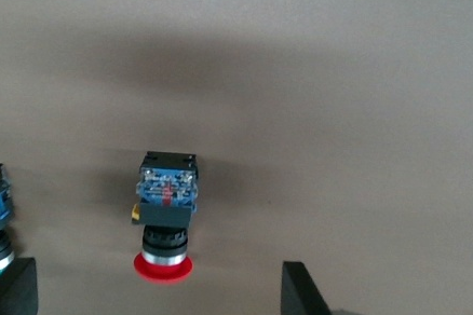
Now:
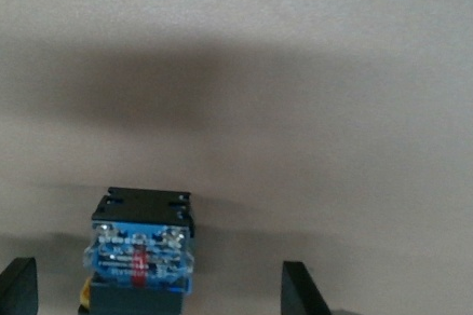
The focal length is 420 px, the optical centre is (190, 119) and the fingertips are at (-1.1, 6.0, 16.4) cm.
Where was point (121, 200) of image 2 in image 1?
[156, 157]
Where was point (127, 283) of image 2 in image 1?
[160, 203]
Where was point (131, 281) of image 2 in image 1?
[162, 202]
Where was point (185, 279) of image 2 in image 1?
[193, 201]
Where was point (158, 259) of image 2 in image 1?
[178, 189]
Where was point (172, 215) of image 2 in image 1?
[185, 165]
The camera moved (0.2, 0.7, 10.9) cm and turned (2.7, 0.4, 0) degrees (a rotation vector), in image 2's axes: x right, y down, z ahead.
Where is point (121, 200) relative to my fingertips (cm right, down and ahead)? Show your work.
Match in image 1: (156, 157)
Lens distortion: small
With the camera's turn undone = (156, 157) rotated by (-2.7, -0.4, 0) degrees = (153, 177)
Parallax in x = 153 − 121 = 32 px
Pixels from centre = 153 − 190 = -37 px
Depth = (focal length × move right − pixels from centre × move ahead) ÷ parallax = (420 × 0.2 − (-37) × 10.9) ÷ 32 = (84 − (-403.3)) ÷ 32 = 487.3 ÷ 32 = 15.2 cm
Right of the camera = (x − centre x) × depth ÷ focal length = (121 − 190) × 15.2 ÷ 420 = -2.5 cm
Down from the camera = (y − centre y) × depth ÷ focal length = (200 − 119) × 15.2 ÷ 420 = 2.9 cm
From the fingertips = (right, down, depth) − fingertips = (-2.5, 2.9, 15.2) − (-1.1, 6.0, 16.4) = (-1.4, -3.1, -1.2) cm
Between the fingers? no
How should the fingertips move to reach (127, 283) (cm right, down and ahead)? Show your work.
Match in image 1: (160, 203)
Lens distortion: small
With the camera's turn undone = (160, 203) rotated by (-2.7, -0.4, 0) degrees = (157, 224)
Parallax in y = 224 − 283 = -59 px
Pixels from centre = 224 − 119 = 105 px
Depth = (focal length × move down − pixels from centre × move ahead) ÷ parallax = (420 × 0.7 − 105 × 10.9) ÷ (-59) = (294 − 1144.5) ÷ (-59) = -850.5 ÷ (-59) = 14.4 cm
Right of the camera = (x − centre x) × depth ÷ focal length = (127 − 190) × 14.4 ÷ 420 = -2.2 cm
Down from the camera = (y − centre y) × depth ÷ focal length = (283 − 119) × 14.4 ÷ 420 = 5.6 cm
From the fingertips = (right, down, depth) − fingertips = (-2.2, 5.6, 14.4) − (-1.1, 6.0, 16.4) = (-1.1, -0.4, -2.0) cm
Between the fingers? yes
